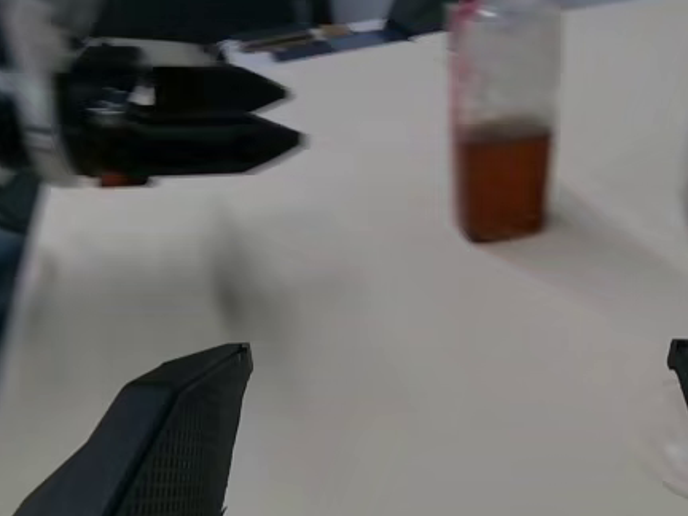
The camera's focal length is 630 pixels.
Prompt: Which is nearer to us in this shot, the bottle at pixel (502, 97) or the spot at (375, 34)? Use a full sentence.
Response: Between the bottle at pixel (502, 97) and the spot at (375, 34), the one more in the foreground is the bottle at pixel (502, 97).

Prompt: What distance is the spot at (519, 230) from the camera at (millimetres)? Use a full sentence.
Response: The z-distance from the camera to the spot at (519, 230) is 369 millimetres.

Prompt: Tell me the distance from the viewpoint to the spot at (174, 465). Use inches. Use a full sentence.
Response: The camera is separated from the spot at (174, 465) by 2.8 inches.

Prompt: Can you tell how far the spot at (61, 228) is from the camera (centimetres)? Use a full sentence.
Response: The spot at (61, 228) has a depth from the camera of 45.7 centimetres.

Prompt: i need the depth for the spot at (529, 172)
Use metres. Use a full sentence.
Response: In this image, the depth of the spot at (529, 172) is roughly 0.348 metres.

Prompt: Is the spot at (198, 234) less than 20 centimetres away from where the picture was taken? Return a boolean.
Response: False

